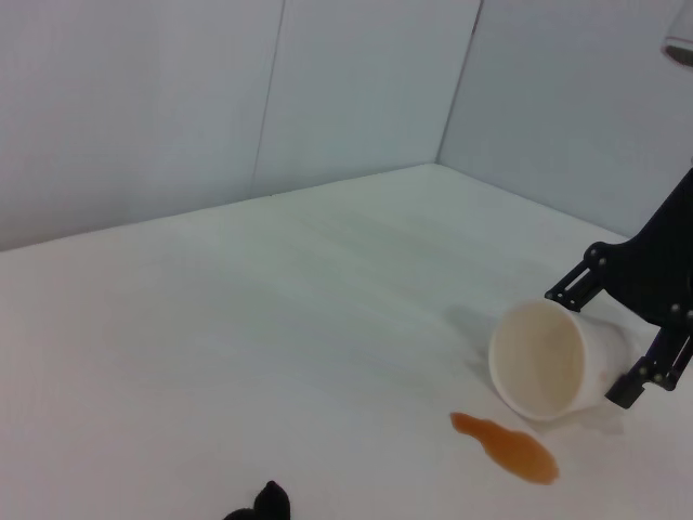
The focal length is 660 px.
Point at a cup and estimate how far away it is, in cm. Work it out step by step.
Location: (557, 358)
Edge pixels: (490, 340), (609, 386)
Span in the image = √((609 − 490)² + (386 − 340)²) = 128 px
True span ≈ 7.6 cm
Distance from the camera = focal length × true span / span in the image = 660 × 7.6 / 128 = 39.2 cm
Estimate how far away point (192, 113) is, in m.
0.540
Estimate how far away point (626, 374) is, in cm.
38.6
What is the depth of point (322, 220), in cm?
62.4
